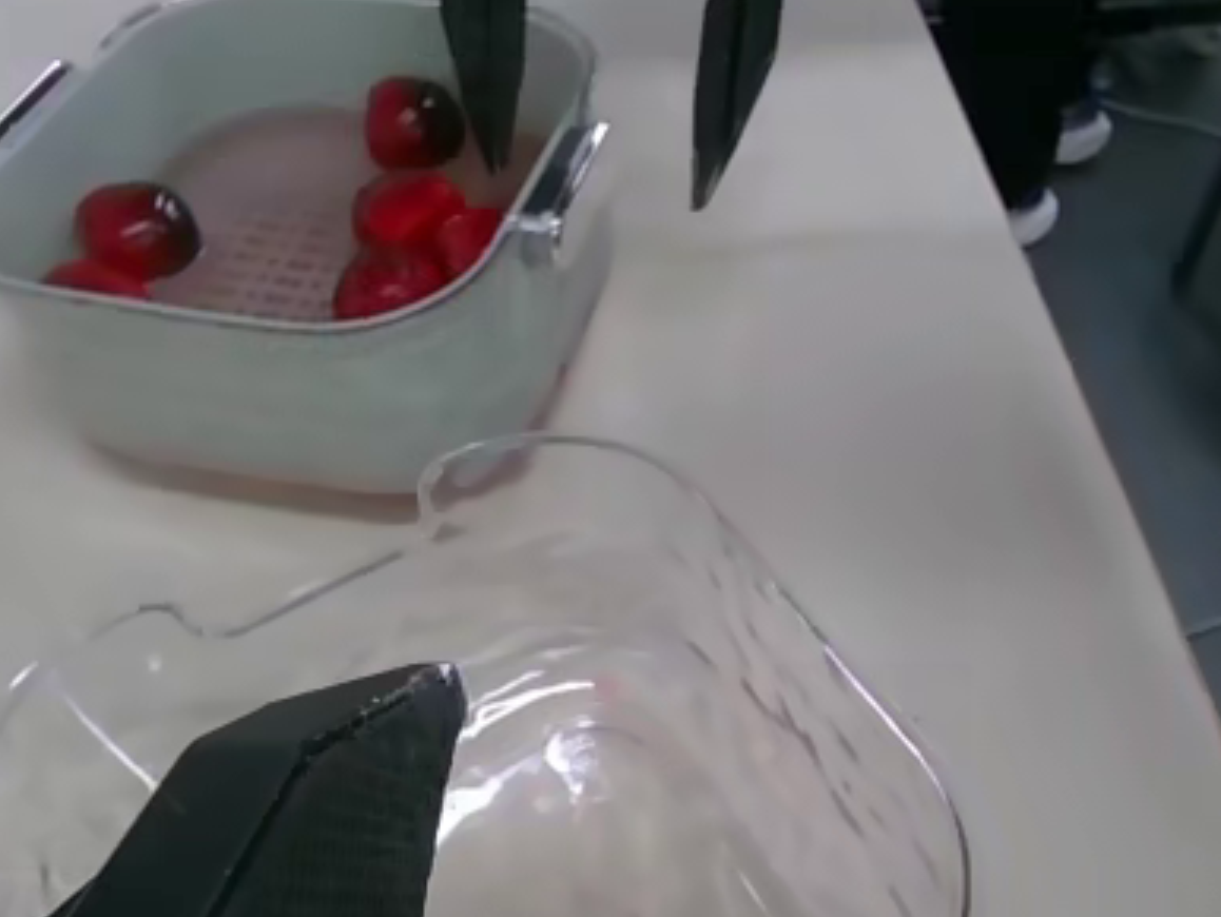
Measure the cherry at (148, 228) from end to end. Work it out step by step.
True span ≈ 3.1 cm
Opposite edges: (79, 242), (194, 219)
Span in pixels = sqrt((194 - 79)^2 + (242 - 219)^2) = 117 px
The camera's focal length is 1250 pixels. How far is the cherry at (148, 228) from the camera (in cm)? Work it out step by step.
Distance from the camera = focal length * true span / span in pixels = 1250 * 3.1 / 117 = 33.1 cm
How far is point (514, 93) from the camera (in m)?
0.343
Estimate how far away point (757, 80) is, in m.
0.312
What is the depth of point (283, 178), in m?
0.399
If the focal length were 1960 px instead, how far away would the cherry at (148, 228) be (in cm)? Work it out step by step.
Distance from the camera = focal length * true span / span in pixels = 1960 * 3.1 / 117 = 51.9 cm
